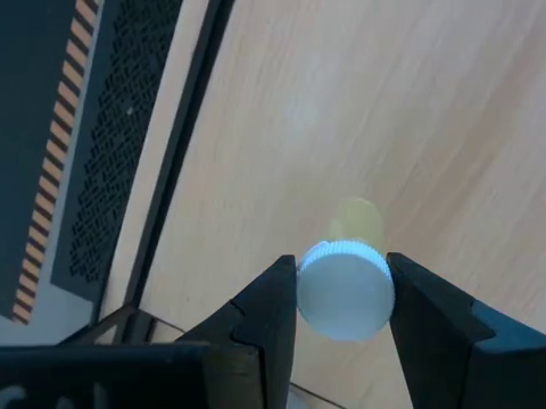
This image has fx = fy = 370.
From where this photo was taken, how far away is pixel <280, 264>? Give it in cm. 9.8 centimeters from the camera.
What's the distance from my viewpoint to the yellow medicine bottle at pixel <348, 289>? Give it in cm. Roughly 8.9 centimeters from the viewpoint.
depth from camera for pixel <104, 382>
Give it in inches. Roughly 1.5 inches from the viewpoint.
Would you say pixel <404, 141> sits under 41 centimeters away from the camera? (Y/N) Y.
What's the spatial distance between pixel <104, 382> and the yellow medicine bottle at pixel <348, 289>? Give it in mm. I'd say 63 millimeters.
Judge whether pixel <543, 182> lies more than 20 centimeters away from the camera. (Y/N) N.
